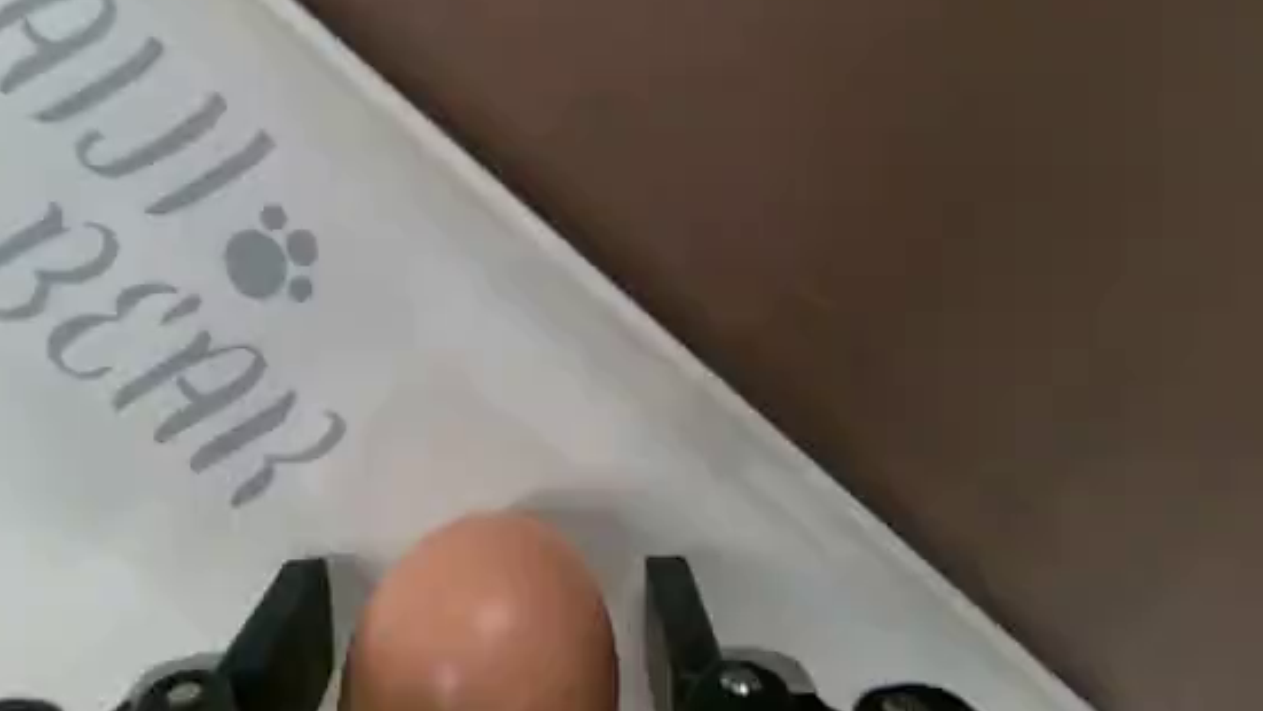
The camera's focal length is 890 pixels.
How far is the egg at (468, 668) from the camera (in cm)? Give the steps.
Physical size ≈ 4.1 cm
Edge pixels: (347, 668), (617, 668)
Size in pixels = 617 − 347 = 270 px
Depth = focal length × physical size ÷ size in pixels = 890 × 4.1 ÷ 270 = 13.5 cm
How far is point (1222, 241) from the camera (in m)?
0.172
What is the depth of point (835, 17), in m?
0.162
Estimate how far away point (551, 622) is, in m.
0.129
